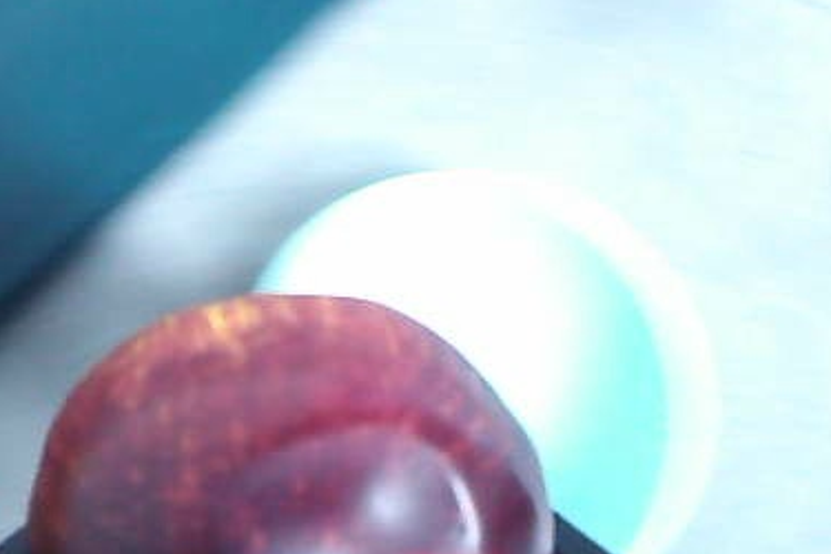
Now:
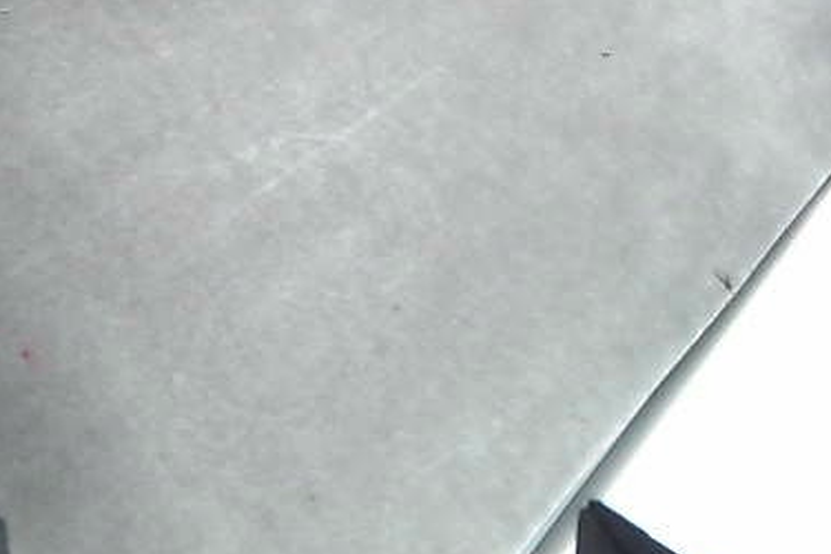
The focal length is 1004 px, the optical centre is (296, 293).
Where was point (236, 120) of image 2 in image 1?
hidden
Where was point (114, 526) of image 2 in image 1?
out of view
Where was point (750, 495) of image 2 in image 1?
out of view
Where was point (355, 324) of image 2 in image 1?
out of view
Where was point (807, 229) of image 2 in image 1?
out of view
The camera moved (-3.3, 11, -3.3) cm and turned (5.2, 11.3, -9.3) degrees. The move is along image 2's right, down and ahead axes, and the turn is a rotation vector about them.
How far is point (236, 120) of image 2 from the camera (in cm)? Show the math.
In image 1: hidden, so can't triangulate
Depth ≈ 34.3 cm
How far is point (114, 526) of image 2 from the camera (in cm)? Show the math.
In image 1: out of view, so can't triangulate
Depth ≈ 28.0 cm
